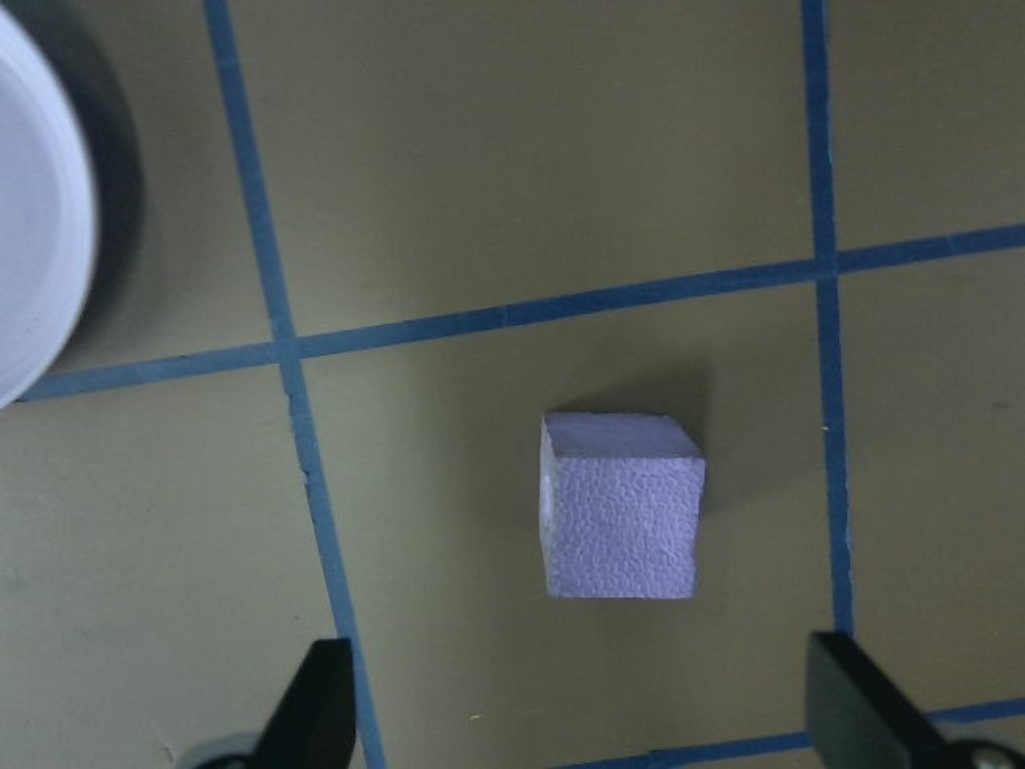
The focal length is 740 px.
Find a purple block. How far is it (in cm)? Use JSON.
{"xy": [620, 473], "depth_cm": 27.7}
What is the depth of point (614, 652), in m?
0.365
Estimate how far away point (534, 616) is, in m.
0.360
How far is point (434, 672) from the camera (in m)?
0.366
